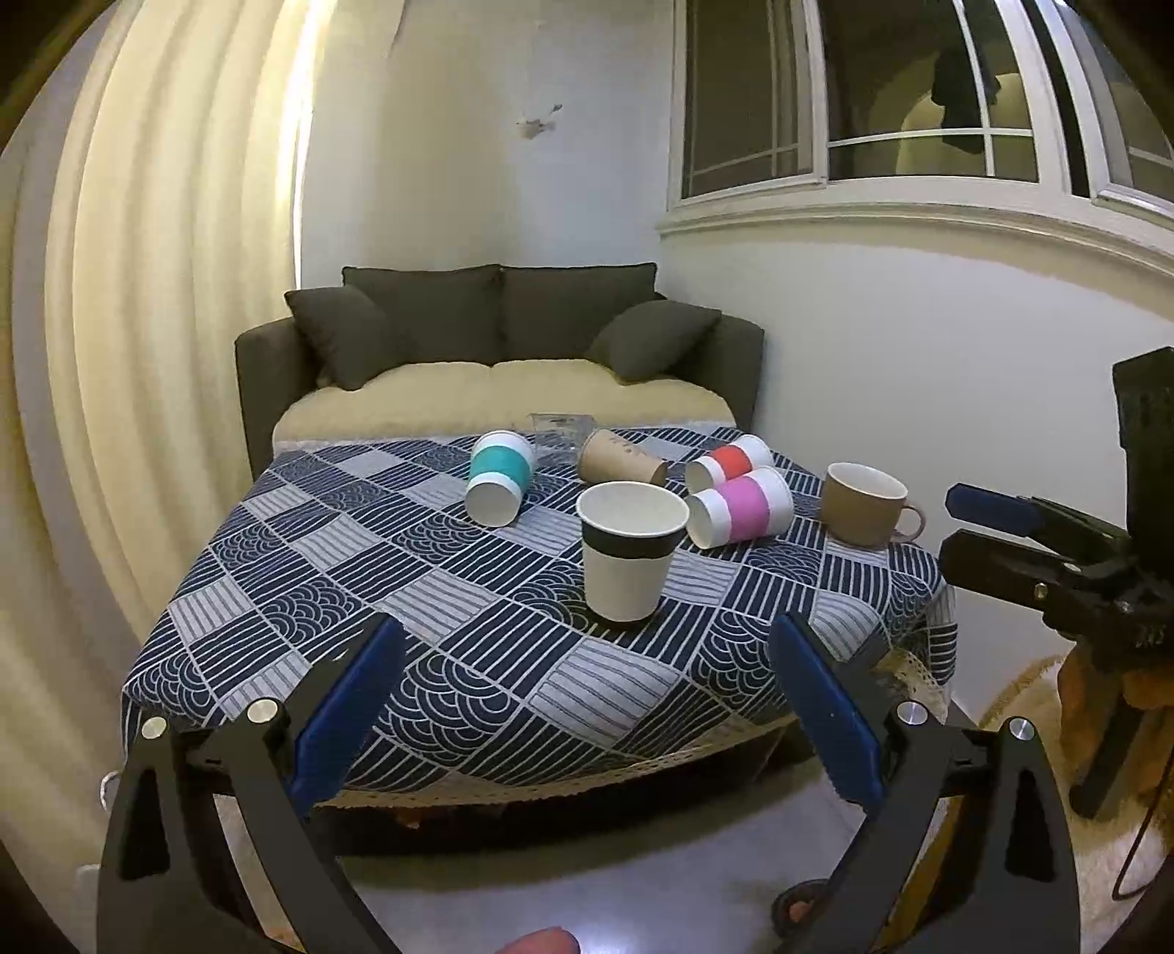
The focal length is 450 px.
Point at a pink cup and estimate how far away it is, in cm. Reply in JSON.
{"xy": [752, 505], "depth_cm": 40.6}
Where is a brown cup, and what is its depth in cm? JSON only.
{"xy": [862, 505], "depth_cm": 40.8}
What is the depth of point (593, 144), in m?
1.31
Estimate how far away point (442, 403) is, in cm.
96.2
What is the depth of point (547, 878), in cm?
42.3
